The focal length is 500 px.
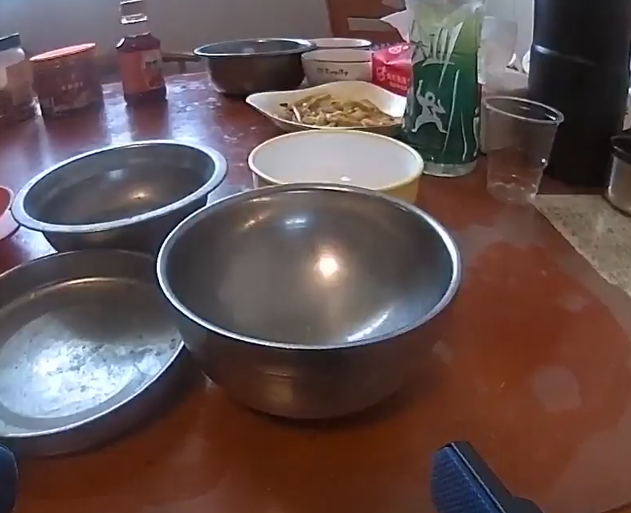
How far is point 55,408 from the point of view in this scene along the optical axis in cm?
19.2

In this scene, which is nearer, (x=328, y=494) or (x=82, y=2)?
(x=328, y=494)

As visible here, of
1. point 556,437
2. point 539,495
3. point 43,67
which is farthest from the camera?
point 43,67

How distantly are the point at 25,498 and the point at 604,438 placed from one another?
0.25m

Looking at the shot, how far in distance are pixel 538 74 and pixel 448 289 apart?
0.33 metres

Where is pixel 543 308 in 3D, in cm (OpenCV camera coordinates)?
(13.3, 2.7, 26.4)

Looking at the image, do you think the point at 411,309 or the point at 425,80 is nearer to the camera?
the point at 411,309

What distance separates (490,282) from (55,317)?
25.2cm

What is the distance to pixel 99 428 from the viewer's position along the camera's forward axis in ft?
0.56

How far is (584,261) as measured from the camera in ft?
1.01

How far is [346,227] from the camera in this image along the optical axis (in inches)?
9.25

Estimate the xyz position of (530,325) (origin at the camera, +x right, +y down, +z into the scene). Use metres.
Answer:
(0.119, 0.034, 0.252)

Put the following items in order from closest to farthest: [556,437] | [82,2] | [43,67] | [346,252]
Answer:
[556,437]
[346,252]
[43,67]
[82,2]

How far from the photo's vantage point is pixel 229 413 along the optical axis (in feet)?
0.65

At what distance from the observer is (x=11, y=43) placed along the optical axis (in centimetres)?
58.8

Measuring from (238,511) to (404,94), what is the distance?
1.538ft

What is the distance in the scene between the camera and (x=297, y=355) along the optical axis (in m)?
0.14

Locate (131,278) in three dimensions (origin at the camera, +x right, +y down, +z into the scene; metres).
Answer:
(-0.103, 0.012, 0.265)

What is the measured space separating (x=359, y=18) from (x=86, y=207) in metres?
1.12

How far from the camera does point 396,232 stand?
223 mm

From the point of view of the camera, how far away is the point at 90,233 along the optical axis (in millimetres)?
248

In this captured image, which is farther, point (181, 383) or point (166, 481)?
point (181, 383)

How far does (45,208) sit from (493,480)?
0.32 m
